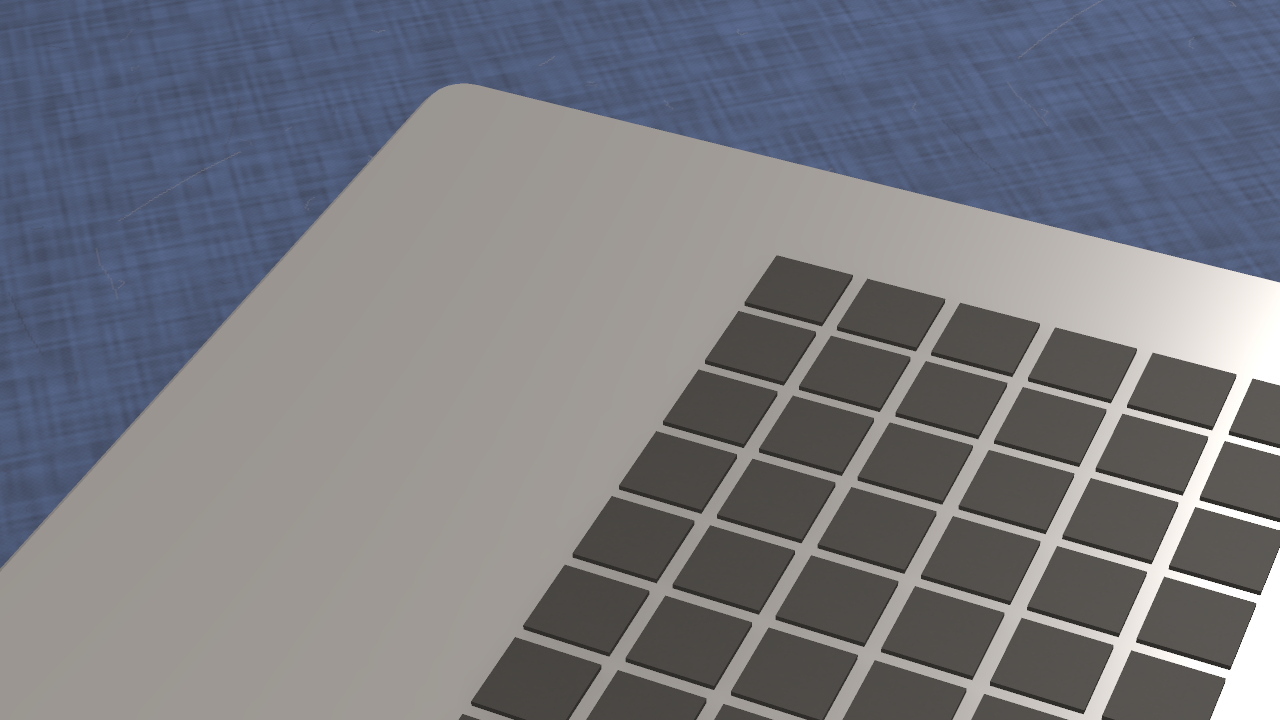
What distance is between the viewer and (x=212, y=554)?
1.570 feet

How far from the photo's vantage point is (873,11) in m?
0.630

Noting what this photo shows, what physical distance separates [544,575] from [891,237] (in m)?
0.115

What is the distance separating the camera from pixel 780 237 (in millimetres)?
545

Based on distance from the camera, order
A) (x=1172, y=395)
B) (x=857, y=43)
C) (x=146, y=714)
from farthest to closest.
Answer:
(x=857, y=43) → (x=1172, y=395) → (x=146, y=714)

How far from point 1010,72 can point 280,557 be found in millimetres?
219

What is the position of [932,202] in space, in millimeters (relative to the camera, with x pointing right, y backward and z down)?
(59, -553, -32)

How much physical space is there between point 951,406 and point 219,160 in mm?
179

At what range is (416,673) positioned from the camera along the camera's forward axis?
0.456 metres

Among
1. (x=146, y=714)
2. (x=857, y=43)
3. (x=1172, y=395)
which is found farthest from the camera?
(x=857, y=43)

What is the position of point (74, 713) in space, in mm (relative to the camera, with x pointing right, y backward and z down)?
(-93, -450, 58)

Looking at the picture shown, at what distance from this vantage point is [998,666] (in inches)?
17.81

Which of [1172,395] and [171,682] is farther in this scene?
[1172,395]

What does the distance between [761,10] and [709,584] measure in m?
0.202

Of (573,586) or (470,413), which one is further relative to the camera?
(470,413)

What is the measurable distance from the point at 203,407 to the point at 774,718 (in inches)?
5.12

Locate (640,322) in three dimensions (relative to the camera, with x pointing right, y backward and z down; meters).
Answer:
(0.000, -0.525, -0.007)

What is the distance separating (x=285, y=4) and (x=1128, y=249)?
8.36 inches

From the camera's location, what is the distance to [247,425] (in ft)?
1.656

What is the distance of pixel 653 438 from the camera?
19.61 inches

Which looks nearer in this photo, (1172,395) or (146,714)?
(146,714)

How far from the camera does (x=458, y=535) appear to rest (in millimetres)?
481

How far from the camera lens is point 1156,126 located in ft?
1.944
